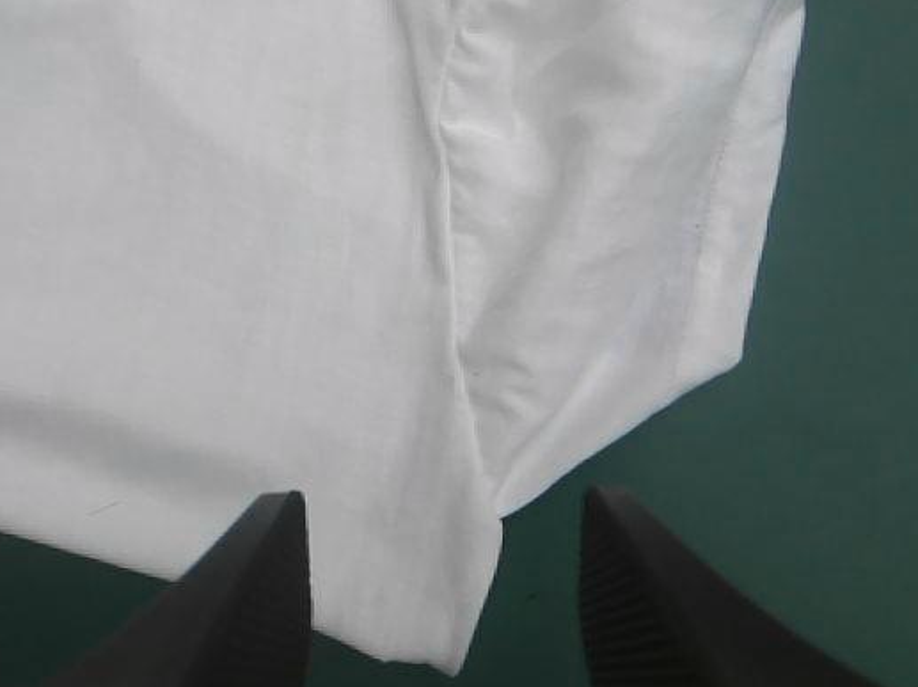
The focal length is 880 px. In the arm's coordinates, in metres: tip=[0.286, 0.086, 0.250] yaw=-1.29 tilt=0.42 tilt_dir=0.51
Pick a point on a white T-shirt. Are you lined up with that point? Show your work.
White T-shirt: at (364, 222)
Going straight down, the gripper lands at: (475, 445)
Error right in the image ≈ -0.038 m
Error up in the image ≈ 0.073 m
Image right, in the arm's axes = (cos(yaw), sin(yaw)) = (cos(-1.29), sin(-1.29)) = (0.277, -0.961)
Image up, in the arm's axes = (-sin(yaw), cos(yaw)) = (0.961, 0.277)
Move = error right × image right + error up × image up = -0.038 × (0.277, -0.961) + 0.073 × (0.961, 0.277) = (0.060, 0.057) m
Goal = tip + move = (0.286, 0.086) + (0.060, 0.057) = (0.346, 0.143) m
Length of the move = √(0.060² + 0.057²) = 0.083 m
Lined up (within 0.02 m)? 0.083 ≥ 0.02, so no
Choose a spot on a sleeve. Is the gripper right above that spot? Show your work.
Sleeve: at (617, 80)
Going straight down, the gripper lands at: (475, 445)
Error right in the image ≈ 0.041 m
Error up in the image ≈ 0.111 m
Image right, in the arm's axes = (cos(yaw), sin(yaw)) = (cos(-1.29), sin(-1.29)) = (0.277, -0.961)
Image up, in the arm's axes = (-sin(yaw), cos(yaw)) = (0.961, 0.277)
Move = error right × image right + error up × image up = 0.041 × (0.277, -0.961) + 0.111 × (0.961, 0.277) = (0.118, -0.009) m
Goal = tip + move = (0.286, 0.086) + (0.118, -0.009) = (0.404, 0.077) m
Length of the move = √(0.118² + (-0.009)²) = 0.118 m
Lined up (within 0.02 m)? 0.118 ≥ 0.02, so no
